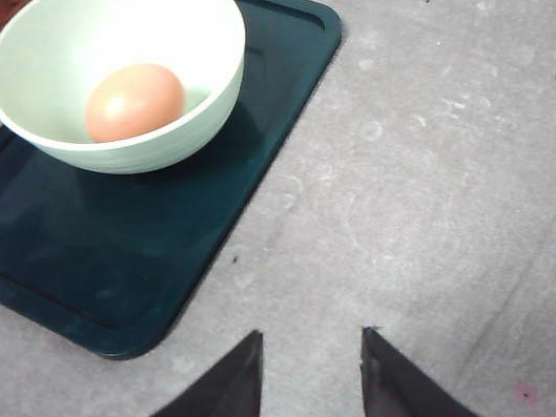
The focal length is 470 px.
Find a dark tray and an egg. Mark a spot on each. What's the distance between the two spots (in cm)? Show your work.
Dark tray: at (97, 255), depth: about 25.6 cm
Egg: at (139, 100), depth: about 25.8 cm
Gap across the image: about 8.7 cm
Depth gap = 25.8 - 25.6 = 0.2 cm
Straight-line distance = sqrt(gap across the image^2 + depth gap^2) = sqrt(8.7^2 + 0.2^2) = 8.7 cm
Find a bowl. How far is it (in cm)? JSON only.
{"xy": [83, 29], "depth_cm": 27.5}
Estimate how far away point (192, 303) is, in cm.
24.8
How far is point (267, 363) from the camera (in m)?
0.233
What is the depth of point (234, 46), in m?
0.255
